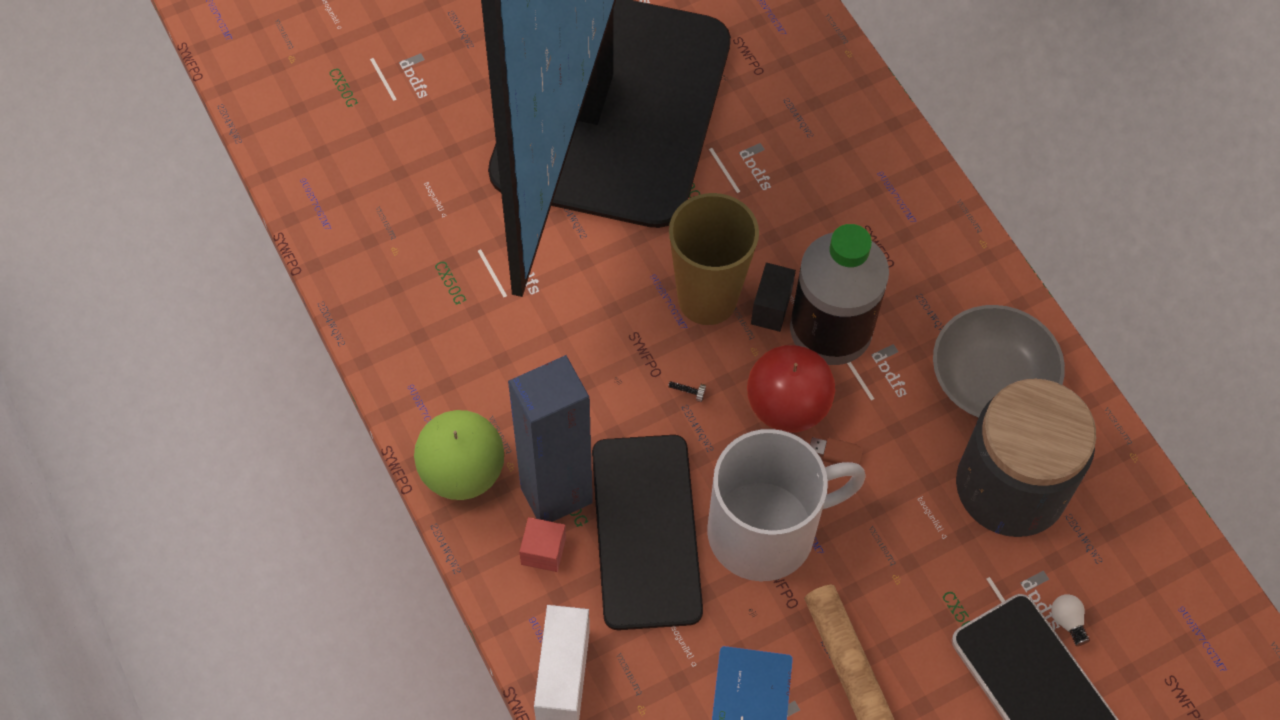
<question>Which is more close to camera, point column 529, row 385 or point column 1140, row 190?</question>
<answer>point column 529, row 385</answer>
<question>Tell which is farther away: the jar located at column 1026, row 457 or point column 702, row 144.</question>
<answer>point column 702, row 144</answer>
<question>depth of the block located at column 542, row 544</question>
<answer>about 4.4 ft</answer>
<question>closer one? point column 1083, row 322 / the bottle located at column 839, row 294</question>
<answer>the bottle located at column 839, row 294</answer>
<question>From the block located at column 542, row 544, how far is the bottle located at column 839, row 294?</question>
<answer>about 1.0 ft</answer>
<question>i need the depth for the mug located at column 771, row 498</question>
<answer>about 4.5 ft</answer>
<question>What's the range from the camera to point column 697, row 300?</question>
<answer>about 4.6 ft</answer>
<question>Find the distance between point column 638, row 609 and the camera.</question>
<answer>about 4.4 ft</answer>
